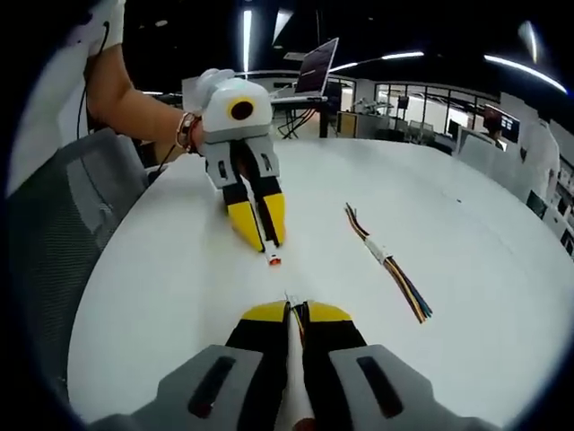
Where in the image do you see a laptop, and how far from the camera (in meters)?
(316, 70), 0.555 meters

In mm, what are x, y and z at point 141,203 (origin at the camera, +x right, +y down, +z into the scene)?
(-273, -26, 257)

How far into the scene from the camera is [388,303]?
0.401ft

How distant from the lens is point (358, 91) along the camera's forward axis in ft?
16.117

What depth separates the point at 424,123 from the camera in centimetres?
355.9

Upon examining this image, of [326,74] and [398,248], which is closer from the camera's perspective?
[398,248]

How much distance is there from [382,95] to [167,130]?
674.4cm

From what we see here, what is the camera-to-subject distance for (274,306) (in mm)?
105

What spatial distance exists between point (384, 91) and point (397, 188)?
21.660 feet

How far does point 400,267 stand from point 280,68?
6513mm

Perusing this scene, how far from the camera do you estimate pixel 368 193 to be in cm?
27.4

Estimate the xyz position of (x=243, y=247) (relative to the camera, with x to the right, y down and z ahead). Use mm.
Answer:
(-48, 28, 177)

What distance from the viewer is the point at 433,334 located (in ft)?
0.299

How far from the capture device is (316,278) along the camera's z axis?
0.146 metres

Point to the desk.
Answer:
(502, 270)

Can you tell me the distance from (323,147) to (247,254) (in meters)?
0.444

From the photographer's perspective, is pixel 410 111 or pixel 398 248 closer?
pixel 398 248

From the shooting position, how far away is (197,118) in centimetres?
21.4

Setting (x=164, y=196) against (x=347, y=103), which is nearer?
(x=164, y=196)
